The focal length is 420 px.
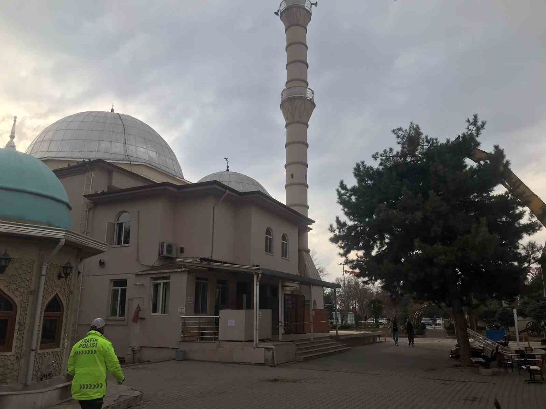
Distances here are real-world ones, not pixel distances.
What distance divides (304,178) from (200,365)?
822 inches

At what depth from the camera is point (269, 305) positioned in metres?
20.1

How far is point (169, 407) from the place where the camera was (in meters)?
7.41

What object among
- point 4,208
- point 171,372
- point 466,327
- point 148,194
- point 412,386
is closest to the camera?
point 4,208

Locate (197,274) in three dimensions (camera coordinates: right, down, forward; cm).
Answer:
(-285, 263, 1589)

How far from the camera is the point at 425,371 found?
12258 millimetres

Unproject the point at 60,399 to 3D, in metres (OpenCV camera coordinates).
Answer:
(-3.51, 3.21, 6.98)

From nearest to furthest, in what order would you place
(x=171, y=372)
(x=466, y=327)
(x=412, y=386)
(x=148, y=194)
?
(x=412, y=386) → (x=171, y=372) → (x=466, y=327) → (x=148, y=194)

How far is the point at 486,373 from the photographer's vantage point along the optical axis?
11.4 meters

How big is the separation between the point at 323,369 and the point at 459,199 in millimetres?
6659

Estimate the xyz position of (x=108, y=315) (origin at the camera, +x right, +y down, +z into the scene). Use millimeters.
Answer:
(-6650, 4482, 17141)

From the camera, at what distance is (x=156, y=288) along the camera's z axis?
1608 cm

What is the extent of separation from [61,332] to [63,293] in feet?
2.44

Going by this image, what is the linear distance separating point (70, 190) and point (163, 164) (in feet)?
21.2

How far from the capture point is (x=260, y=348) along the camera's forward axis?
1327cm

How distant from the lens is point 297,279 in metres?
16.8

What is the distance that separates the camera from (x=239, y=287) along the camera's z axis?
1858 centimetres

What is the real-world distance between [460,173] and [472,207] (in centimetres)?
146

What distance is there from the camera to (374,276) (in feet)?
47.1

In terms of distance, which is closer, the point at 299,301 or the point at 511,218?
the point at 511,218

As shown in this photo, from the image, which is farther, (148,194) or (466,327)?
(148,194)

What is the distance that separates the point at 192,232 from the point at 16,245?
400 inches

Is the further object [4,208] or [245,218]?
[245,218]
